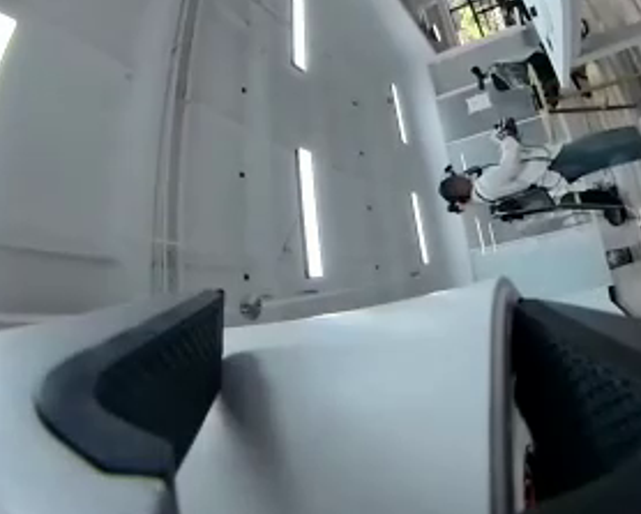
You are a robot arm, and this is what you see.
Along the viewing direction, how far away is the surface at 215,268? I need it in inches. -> 121.7 inches
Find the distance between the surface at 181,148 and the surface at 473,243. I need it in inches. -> 207.2 inches
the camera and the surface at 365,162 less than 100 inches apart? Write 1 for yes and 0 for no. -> 0
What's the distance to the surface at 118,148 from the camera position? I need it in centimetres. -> 227.2 centimetres
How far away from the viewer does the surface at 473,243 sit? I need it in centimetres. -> 610.8 centimetres
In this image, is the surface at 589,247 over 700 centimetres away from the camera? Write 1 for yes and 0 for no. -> 0
